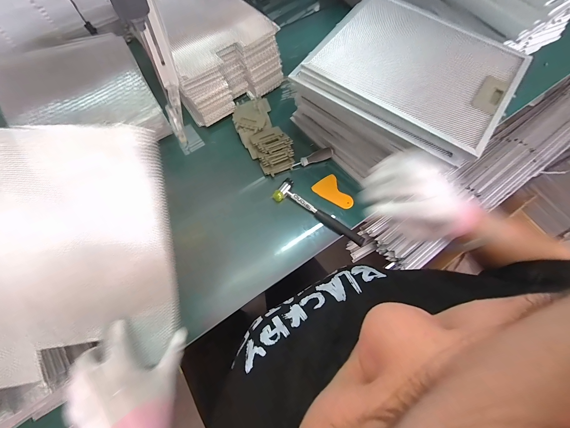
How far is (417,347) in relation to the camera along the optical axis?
79mm

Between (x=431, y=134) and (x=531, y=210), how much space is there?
4.366ft

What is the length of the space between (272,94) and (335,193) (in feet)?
1.262

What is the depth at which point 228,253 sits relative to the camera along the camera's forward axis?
76.3 centimetres

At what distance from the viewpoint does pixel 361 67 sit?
0.566 meters

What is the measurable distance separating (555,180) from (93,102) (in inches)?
68.55

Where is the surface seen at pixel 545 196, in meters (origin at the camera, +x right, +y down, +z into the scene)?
(1.252, -0.082, 1.197)

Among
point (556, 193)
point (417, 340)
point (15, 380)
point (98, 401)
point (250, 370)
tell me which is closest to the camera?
point (417, 340)

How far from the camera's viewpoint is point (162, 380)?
1.001ft

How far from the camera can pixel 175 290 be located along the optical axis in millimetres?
379

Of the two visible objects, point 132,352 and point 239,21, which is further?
point 239,21

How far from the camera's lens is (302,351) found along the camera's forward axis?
25.8 centimetres

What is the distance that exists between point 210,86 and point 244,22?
0.617 feet

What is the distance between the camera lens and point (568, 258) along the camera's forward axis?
341 mm

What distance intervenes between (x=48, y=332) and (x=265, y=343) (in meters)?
0.430

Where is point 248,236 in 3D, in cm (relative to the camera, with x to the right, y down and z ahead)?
(-11.4, 7.0, 77.8)

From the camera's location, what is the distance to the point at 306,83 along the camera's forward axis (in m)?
0.477

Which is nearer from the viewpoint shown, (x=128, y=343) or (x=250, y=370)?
(x=250, y=370)

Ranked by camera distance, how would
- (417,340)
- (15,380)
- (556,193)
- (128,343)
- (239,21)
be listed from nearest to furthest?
(417,340), (128,343), (15,380), (239,21), (556,193)

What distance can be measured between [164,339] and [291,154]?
47.6cm

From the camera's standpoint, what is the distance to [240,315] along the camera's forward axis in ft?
2.842

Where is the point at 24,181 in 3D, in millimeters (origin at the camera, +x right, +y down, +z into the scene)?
(-512, -63, 489)

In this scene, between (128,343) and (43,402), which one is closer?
(128,343)
